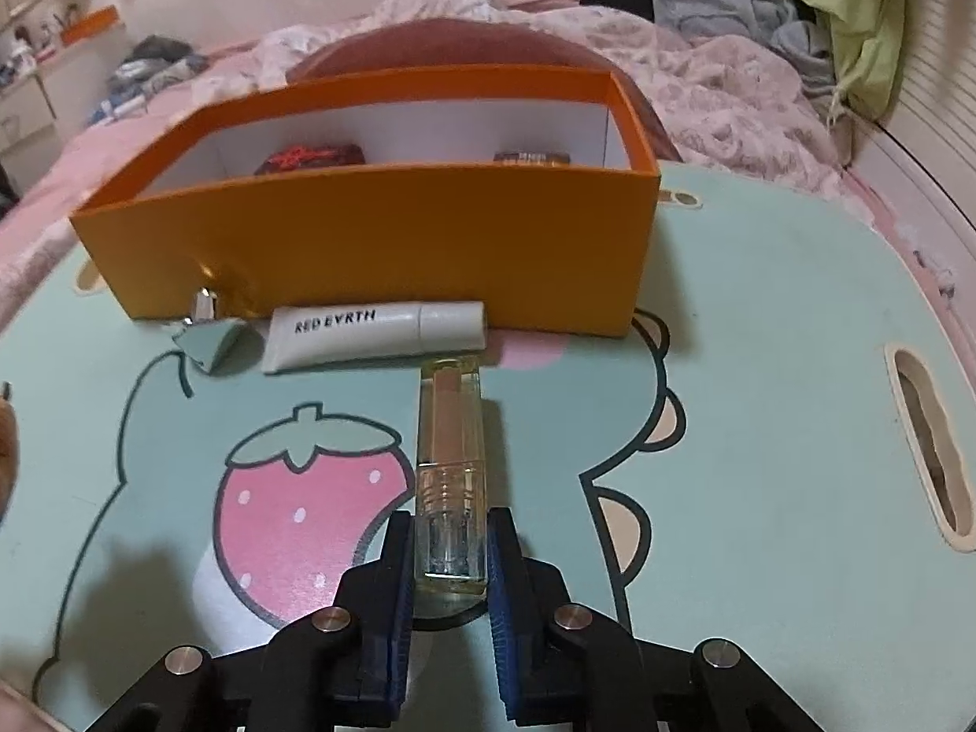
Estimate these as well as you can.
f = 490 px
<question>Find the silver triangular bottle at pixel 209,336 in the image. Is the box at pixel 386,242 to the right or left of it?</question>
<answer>Right</answer>
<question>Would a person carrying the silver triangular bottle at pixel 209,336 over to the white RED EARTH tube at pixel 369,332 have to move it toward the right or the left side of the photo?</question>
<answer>Right</answer>
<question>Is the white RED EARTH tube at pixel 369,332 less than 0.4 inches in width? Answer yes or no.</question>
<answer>No</answer>
